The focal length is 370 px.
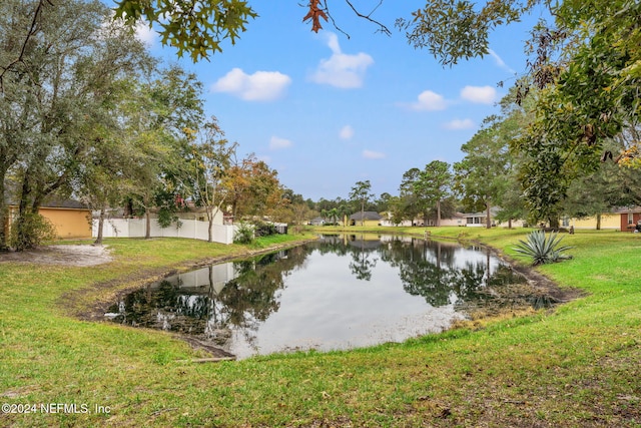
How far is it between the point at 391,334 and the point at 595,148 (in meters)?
6.04

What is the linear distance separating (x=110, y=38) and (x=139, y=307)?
10.4 meters

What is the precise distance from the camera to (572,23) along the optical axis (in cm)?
489

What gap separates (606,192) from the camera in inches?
797

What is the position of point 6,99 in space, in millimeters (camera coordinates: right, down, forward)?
(-9304, -3383, 11016)

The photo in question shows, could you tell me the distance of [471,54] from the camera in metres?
5.36

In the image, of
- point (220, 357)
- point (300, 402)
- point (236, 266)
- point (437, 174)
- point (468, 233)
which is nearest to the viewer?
point (300, 402)

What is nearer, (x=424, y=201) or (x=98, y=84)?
(x=98, y=84)

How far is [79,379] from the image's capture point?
485 centimetres

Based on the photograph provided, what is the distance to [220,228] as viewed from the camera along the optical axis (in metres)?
31.4

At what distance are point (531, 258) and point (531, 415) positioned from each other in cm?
1865

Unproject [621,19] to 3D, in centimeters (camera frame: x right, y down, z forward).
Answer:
(270, -174, 333)

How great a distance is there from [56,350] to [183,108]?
2846 cm

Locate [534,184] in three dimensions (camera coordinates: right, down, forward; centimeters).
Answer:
(320, -43, 556)

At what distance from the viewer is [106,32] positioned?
1448 cm

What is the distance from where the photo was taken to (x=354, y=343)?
8.68 metres

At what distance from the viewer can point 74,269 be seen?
1415cm

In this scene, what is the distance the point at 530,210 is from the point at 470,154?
124 ft

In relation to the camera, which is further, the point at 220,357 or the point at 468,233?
the point at 468,233

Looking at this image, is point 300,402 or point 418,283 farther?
point 418,283

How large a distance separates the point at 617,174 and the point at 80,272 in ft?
80.6

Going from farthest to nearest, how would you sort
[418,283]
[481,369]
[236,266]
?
[236,266], [418,283], [481,369]

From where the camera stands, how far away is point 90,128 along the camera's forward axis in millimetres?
13891
